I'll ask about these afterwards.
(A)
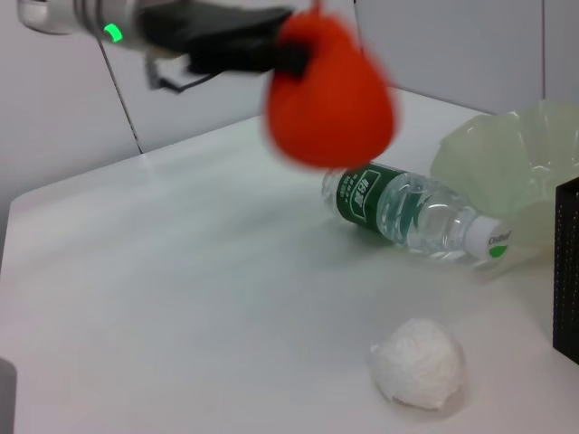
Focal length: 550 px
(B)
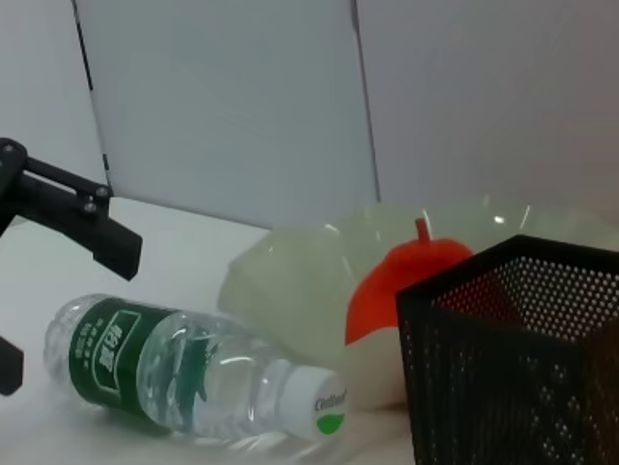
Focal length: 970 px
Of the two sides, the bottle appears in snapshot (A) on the right.
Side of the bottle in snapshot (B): left.
